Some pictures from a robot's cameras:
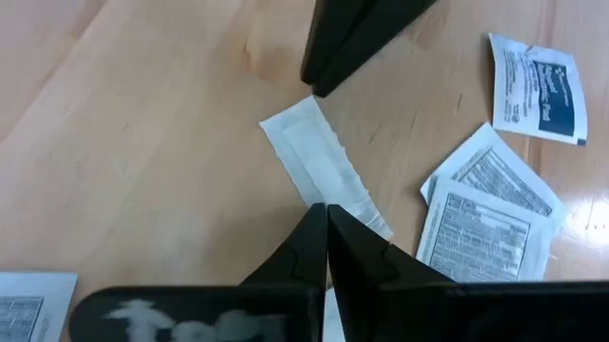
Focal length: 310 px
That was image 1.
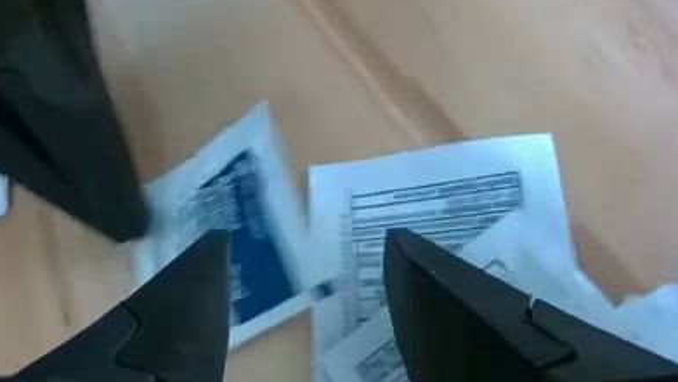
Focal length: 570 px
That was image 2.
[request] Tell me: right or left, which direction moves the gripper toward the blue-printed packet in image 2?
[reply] left
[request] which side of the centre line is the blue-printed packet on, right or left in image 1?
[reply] right
